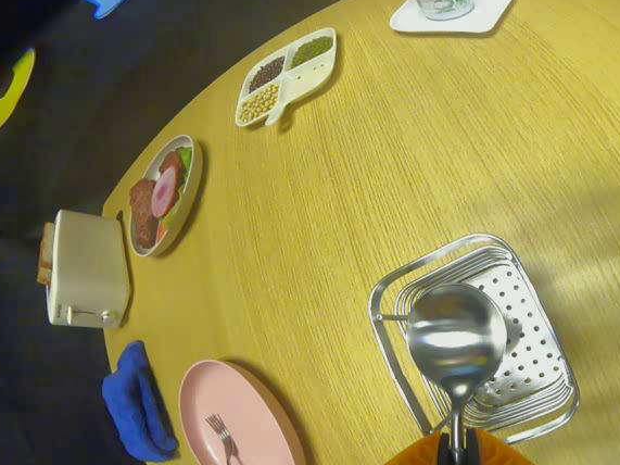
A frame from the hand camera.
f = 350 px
the pink plate located at (251, 425) depth (from camera): 32 cm
d(the spoon located at (457, 335), the pink plate located at (251, 425)): 30 cm
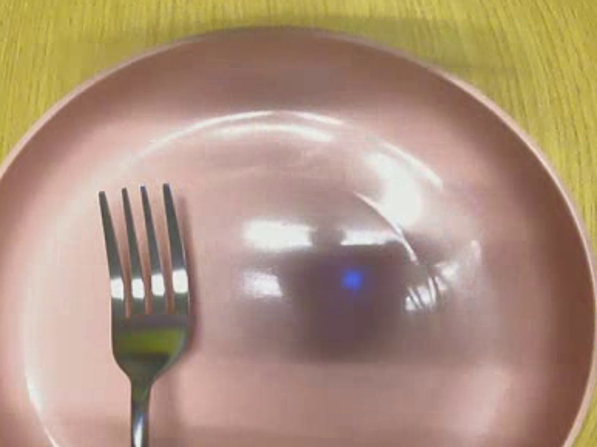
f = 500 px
the fork located at (145, 301) depth (from camera): 15 cm
d(the fork located at (145, 301), pixel (11, 396)): 7 cm
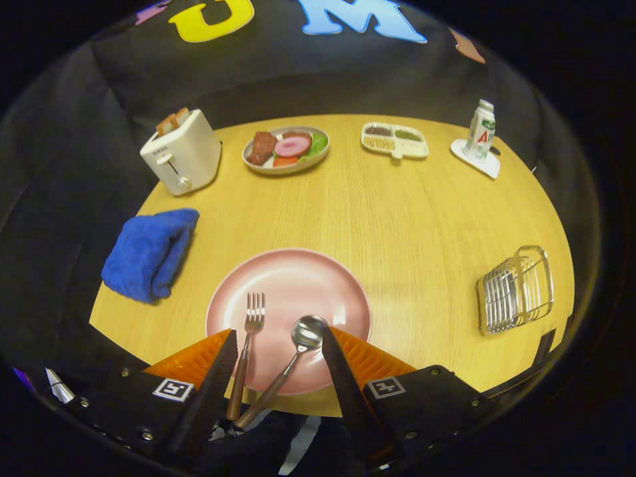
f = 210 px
the round pink plate located at (316, 277) depth (from camera): 27 cm
d(the round pink plate located at (316, 277), pixel (205, 246)): 20 cm
